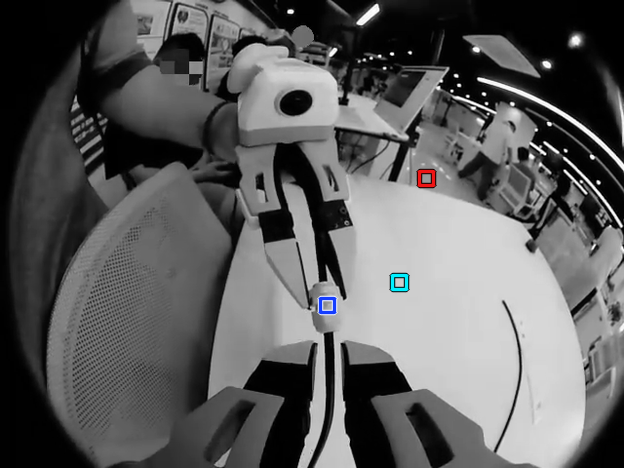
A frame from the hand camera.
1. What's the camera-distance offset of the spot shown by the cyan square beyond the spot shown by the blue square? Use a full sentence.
Seen from the camera, the spot shown by the cyan square lies further off than the spot shown by the blue square by about 19.7 cm.
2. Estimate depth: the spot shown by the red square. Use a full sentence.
The camera is separated from the spot shown by the red square by 278.3 cm.
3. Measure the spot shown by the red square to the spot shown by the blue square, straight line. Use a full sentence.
Taking depth into account, the spot shown by the red square and the spot shown by the blue square are 328.2 cm apart.
